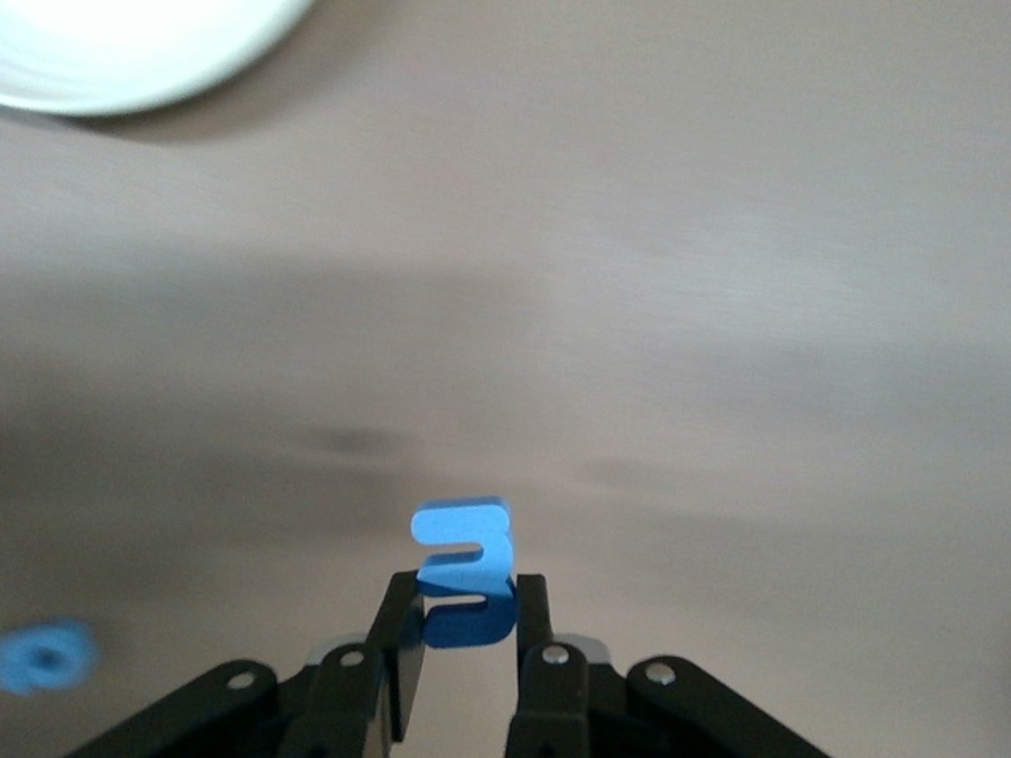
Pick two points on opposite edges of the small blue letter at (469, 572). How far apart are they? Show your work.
Physical size: about 2.3 cm
Endpoints: (417, 578), (512, 568)
Size in pixels = sqrt((512 - 417)^2 + (578 - 568)^2) = 96 px
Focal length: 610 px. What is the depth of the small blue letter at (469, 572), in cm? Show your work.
Depth = focal length * physical size / size in pixels = 610 * 2.3 / 96 = 14.6 cm
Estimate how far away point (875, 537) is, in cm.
24.8
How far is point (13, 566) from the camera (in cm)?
24.3
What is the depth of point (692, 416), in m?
0.239
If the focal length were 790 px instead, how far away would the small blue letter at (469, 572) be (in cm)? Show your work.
Depth = focal length * physical size / size in pixels = 790 * 2.3 / 96 = 18.9 cm
